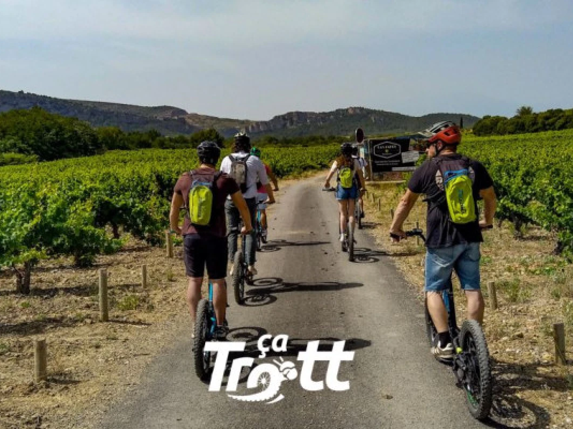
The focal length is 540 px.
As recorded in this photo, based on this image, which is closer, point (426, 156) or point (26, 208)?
point (26, 208)

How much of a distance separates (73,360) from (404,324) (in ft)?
13.5

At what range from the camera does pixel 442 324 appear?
16.2ft

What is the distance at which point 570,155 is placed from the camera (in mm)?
23594

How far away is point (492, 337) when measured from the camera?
648cm

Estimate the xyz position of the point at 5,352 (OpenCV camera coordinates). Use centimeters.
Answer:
(-344, 169, 662)

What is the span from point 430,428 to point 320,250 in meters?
8.62

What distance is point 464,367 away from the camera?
14.9 feet

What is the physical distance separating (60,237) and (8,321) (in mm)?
3048

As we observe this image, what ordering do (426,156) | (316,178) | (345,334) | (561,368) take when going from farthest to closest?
1. (316,178)
2. (426,156)
3. (345,334)
4. (561,368)

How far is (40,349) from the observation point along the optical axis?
5526mm

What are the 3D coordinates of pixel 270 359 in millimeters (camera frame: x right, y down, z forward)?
(-170, 1584, 5928)

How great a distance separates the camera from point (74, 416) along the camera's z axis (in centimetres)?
479

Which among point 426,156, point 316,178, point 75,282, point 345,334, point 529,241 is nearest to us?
point 345,334

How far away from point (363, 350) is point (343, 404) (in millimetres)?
1410

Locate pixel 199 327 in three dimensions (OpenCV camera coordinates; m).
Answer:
(-0.83, 1.08, 5.19)

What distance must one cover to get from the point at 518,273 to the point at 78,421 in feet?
26.2

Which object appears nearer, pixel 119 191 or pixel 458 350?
pixel 458 350

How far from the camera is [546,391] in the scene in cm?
491

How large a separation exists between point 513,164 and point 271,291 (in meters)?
12.5

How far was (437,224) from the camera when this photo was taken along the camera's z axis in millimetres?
4832

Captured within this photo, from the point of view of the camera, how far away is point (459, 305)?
799 cm

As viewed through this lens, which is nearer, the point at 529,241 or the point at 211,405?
the point at 211,405
